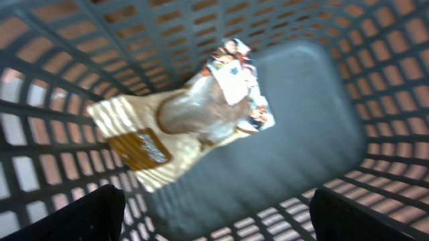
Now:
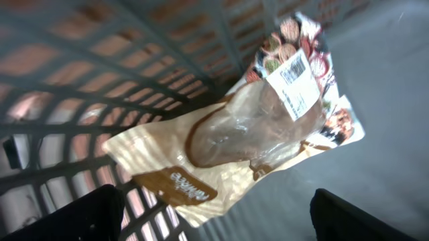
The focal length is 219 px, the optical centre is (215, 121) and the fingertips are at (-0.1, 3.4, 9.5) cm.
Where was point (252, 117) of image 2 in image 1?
[204, 99]
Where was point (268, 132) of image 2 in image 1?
[213, 112]
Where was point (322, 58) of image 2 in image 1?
[249, 68]
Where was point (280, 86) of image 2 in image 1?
[222, 81]
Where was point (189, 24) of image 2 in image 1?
[170, 30]
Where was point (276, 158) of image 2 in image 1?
[217, 135]
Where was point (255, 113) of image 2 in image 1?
[205, 97]
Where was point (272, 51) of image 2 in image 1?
[219, 58]
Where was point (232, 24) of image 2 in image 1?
[197, 36]
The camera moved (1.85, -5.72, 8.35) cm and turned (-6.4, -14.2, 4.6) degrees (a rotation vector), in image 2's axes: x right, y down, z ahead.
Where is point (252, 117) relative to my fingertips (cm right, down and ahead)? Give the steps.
Same point in image 1: (204, 99)
Lens distortion: small
Corrected for the turn = (204, 99) rotated by (6.4, 14.2, -4.6) degrees = (256, 72)
Disparity in y = 72 - 117 = -45 px
Pixels from centre = 72 - 121 = -49 px
Depth = (focal length * move down - pixels from centre * move ahead) / disparity = (219 * (-5.72) - (-49) * 8.35) / (-45) = (-1252.68 - (-409.15)) / (-45) = -843.53 / (-45) = 18.7 cm
Right of the camera = (x - centre x) * depth / focal length = (252 - 215) * 18.7 / 219 = 3.2 cm
Down from the camera = (y - centre y) * depth / focal length = (117 - 121) * 18.7 / 219 = -0.3 cm
Offset = (right, down, depth) - fingertips = (3.2, -0.3, 18.7) - (-0.1, 3.4, 9.5) = (3.3, -3.7, 9.2) cm
Between the fingers? no
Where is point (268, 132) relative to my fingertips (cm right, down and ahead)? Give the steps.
Same point in image 1: (213, 112)
Lens distortion: small
Corrected for the turn = (213, 112) rotated by (6.4, 14.2, -4.6) degrees = (267, 85)
Disparity in y = 85 - 132 = -47 px
Pixels from centre = 85 - 121 = -36 px
Depth = (focal length * move down - pixels from centre * move ahead) / disparity = (219 * (-5.72) - (-36) * 8.35) / (-47) = (-1252.68 - (-300.6)) / (-47) = -952.08 / (-47) = 20.3 cm
Right of the camera = (x - centre x) * depth / focal length = (268 - 215) * 20.3 / 219 = 4.9 cm
Down from the camera = (y - centre y) * depth / focal length = (132 - 121) * 20.3 / 219 = 1.0 cm
Offset = (right, down, depth) - fingertips = (4.9, 1.0, 20.3) - (-0.1, 3.4, 9.5) = (5.0, -2.4, 10.8) cm
Between the fingers? no
